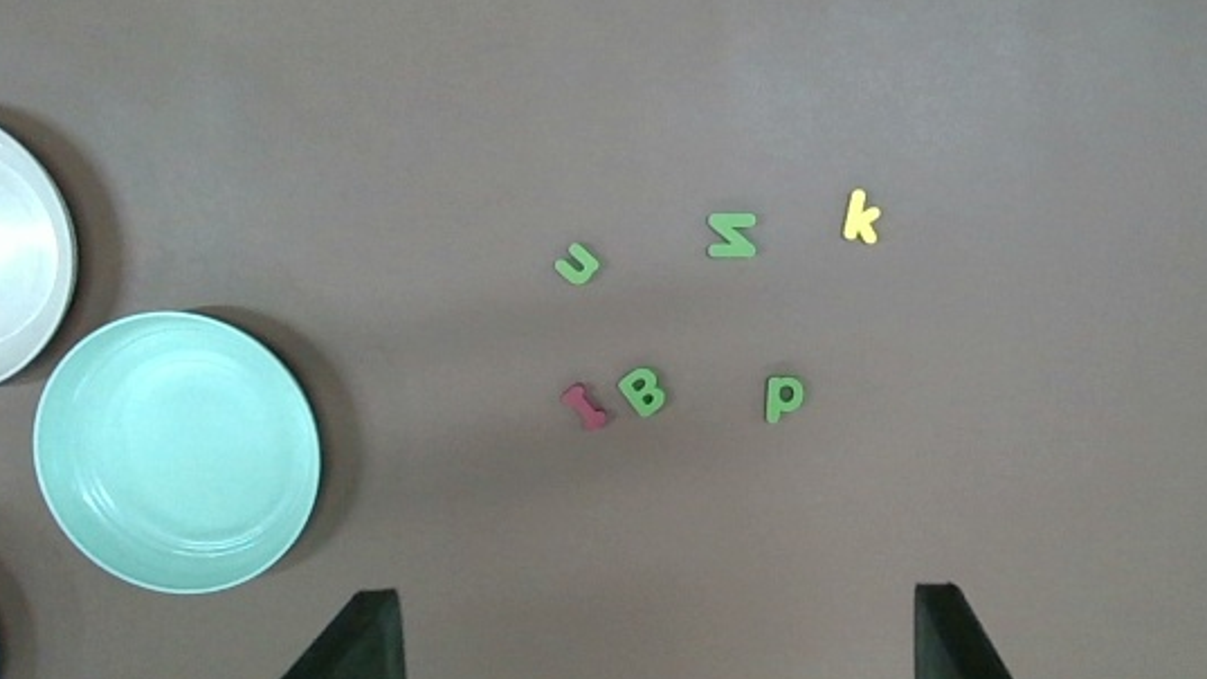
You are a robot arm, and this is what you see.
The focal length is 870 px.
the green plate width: 7.8 inches
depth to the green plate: 23.9 inches
